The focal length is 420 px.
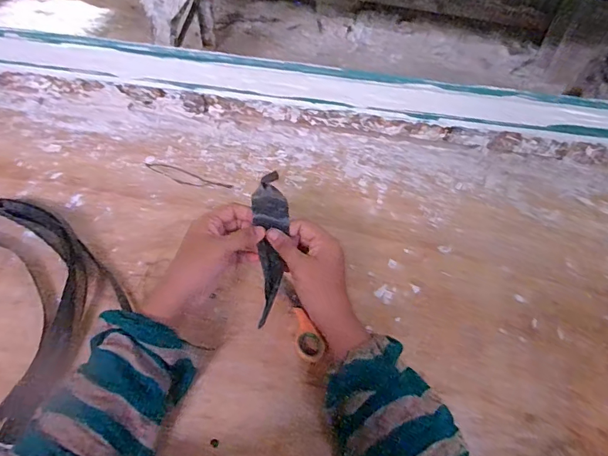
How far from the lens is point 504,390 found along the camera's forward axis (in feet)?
1.569

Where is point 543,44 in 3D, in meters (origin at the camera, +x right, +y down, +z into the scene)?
(1.256, -0.957, 2.219)

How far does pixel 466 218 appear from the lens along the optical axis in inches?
23.70

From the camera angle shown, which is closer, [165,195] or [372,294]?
[372,294]

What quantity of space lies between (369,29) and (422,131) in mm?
1984

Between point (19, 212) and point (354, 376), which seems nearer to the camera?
point (354, 376)

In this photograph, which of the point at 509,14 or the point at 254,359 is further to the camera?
the point at 509,14

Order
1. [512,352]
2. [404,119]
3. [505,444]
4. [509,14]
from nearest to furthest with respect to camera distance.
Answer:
1. [505,444]
2. [512,352]
3. [404,119]
4. [509,14]

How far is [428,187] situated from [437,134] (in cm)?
9.8

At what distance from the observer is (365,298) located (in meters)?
0.508

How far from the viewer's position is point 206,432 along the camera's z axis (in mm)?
417

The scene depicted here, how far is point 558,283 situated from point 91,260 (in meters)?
0.581

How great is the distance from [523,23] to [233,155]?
7.434ft

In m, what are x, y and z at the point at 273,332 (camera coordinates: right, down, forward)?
(-0.034, 0.118, 0.480)

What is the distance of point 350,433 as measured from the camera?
0.389m

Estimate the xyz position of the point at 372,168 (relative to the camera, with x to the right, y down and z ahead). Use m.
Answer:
(0.103, -0.089, 0.635)

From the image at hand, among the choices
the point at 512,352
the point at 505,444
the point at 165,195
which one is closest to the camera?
the point at 505,444

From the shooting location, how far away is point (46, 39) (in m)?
0.704

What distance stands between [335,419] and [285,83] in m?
0.486

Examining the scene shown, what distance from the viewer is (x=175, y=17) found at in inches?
57.90

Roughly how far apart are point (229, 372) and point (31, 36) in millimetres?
650

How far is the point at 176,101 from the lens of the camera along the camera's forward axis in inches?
25.87

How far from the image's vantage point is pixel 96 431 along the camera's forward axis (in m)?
0.357
